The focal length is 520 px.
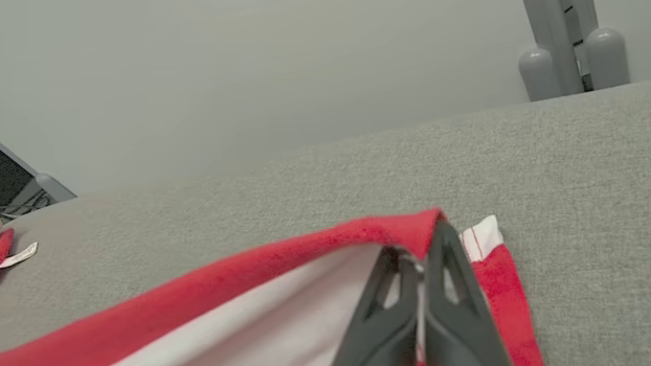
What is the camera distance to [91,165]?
102.1cm

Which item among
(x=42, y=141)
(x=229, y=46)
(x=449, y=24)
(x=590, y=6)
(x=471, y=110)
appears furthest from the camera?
(x=42, y=141)

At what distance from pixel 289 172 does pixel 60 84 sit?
2.103ft

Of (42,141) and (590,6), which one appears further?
(42,141)

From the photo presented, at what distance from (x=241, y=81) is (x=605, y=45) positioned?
0.461 m

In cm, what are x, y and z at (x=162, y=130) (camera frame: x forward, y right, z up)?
(86.8, -25.1, 8.3)

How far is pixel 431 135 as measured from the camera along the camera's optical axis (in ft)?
1.041

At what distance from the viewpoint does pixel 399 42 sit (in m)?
0.591

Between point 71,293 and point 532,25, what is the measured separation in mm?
478

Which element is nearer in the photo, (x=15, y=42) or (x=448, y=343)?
(x=448, y=343)

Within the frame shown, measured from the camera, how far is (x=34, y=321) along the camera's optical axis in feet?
1.287

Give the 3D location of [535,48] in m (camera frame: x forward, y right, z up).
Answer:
(0.535, 0.227, 0.148)

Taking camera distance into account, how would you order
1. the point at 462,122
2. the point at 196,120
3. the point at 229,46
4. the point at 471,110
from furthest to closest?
1. the point at 196,120
2. the point at 229,46
3. the point at 471,110
4. the point at 462,122

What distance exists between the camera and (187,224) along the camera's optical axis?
38.3 cm

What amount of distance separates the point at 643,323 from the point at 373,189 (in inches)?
6.58

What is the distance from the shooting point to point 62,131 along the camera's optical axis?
37.99 inches

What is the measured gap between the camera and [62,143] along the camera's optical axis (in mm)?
997

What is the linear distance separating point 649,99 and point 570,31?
30.6cm

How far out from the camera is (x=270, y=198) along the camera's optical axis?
35.2 cm

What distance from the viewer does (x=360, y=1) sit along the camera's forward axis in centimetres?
57.0

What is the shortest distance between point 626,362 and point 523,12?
0.440 metres

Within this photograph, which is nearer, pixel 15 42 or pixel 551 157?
pixel 551 157

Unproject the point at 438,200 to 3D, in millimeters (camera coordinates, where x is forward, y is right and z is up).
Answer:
(262, 58, -9)
